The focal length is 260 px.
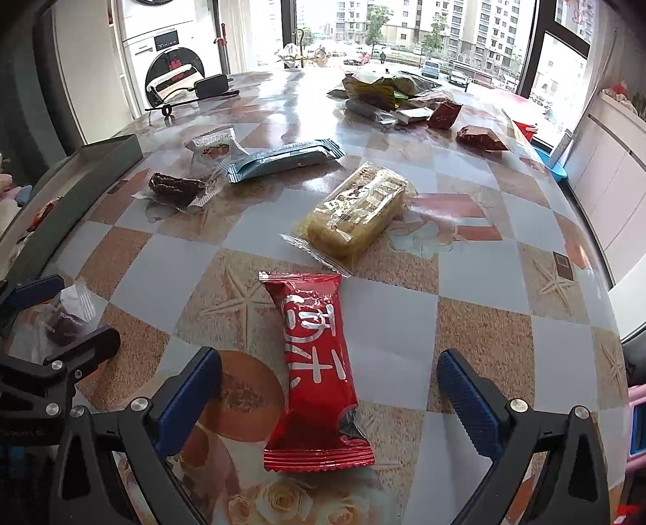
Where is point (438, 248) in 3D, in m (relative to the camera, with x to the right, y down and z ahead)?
(0.071, -0.009, 0.149)

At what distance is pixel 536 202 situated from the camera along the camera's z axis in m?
0.184

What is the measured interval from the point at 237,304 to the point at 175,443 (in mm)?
79

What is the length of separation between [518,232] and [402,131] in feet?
0.555

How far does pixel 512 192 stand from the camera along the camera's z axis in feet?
0.624

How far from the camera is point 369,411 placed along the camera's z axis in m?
0.095

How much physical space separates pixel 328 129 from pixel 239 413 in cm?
26.6

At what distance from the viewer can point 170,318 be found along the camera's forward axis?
12.2 cm

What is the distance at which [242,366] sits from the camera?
10.7cm

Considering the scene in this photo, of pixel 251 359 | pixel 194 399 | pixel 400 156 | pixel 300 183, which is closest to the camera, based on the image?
pixel 194 399

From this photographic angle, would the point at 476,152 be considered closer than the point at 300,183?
No

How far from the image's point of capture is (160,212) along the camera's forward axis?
0.178 metres

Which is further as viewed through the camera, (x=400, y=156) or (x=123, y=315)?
(x=400, y=156)

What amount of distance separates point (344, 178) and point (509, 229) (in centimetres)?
13.5

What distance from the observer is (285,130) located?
254 mm

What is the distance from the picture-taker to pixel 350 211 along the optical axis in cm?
14.8

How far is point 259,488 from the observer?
7.2 centimetres

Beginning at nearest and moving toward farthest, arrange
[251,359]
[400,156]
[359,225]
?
1. [251,359]
2. [359,225]
3. [400,156]

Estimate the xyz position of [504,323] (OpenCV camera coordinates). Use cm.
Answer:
(10.1, 3.3, 11.6)

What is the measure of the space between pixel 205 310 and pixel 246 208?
7.9cm

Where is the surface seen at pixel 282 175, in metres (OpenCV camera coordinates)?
(-0.032, -0.069, 0.196)

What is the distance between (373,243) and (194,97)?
0.530 m

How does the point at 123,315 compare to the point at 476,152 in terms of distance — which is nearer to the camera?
the point at 123,315
